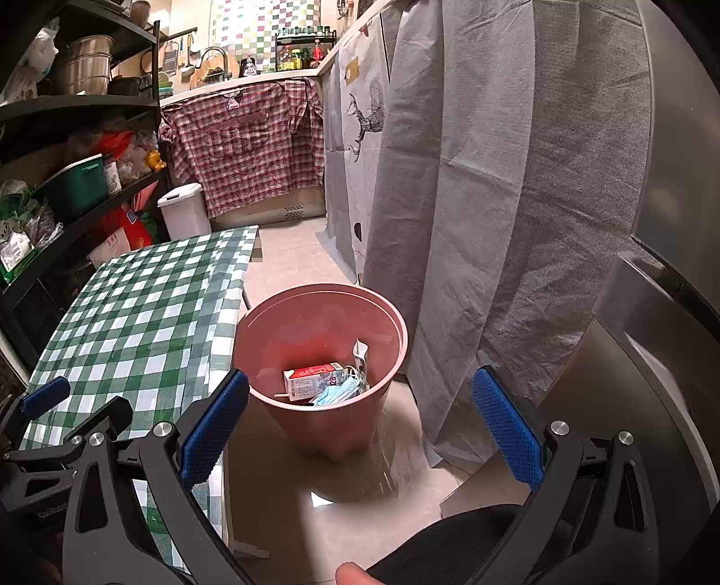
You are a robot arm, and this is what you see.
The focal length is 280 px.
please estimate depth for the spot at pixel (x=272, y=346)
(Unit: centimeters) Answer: 45.9 cm.
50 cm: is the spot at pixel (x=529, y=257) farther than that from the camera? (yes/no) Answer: No.
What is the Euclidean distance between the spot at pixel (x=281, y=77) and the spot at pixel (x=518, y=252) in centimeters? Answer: 135.0 cm.
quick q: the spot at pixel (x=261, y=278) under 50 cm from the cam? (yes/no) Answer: No.
